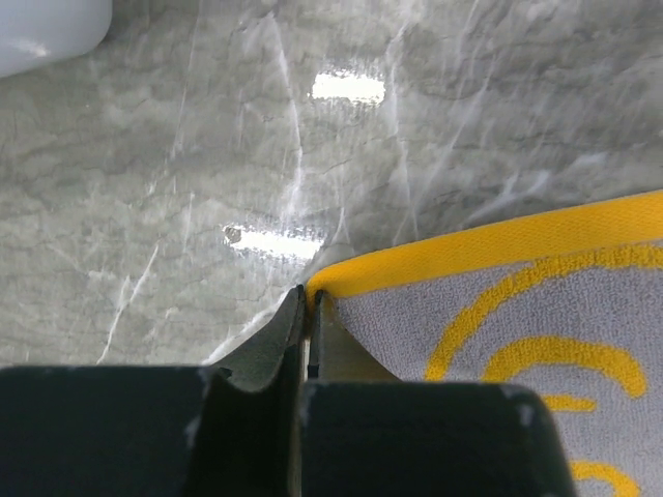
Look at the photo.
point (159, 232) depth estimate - 159 millimetres.
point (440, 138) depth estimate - 125 millimetres.
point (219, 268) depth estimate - 159 millimetres.
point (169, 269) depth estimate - 164 millimetres.
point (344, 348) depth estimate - 91 millimetres.
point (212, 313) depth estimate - 167 millimetres.
